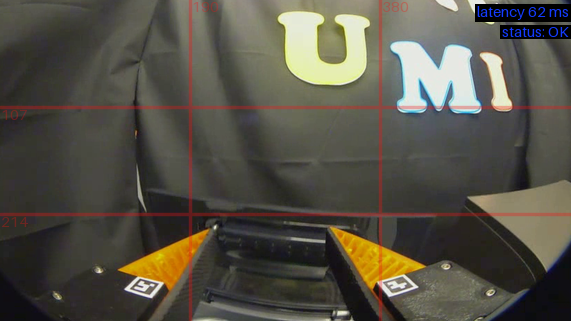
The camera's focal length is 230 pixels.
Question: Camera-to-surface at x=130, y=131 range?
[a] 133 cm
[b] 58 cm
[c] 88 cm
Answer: b

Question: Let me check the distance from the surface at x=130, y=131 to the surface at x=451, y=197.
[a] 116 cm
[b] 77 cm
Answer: a

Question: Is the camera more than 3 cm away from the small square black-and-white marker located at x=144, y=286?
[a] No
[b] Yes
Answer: b

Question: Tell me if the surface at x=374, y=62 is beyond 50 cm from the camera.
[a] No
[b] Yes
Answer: b

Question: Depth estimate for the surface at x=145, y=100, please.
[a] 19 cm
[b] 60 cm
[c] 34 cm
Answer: b

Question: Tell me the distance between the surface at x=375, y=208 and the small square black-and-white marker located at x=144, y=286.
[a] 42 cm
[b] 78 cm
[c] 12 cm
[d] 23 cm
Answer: b

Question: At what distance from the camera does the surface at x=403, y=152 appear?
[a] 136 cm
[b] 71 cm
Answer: b

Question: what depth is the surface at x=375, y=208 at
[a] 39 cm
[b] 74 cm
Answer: b

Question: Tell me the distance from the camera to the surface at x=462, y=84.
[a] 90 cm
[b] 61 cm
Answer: b

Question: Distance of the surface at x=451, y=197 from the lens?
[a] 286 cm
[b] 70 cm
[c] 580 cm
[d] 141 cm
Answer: b

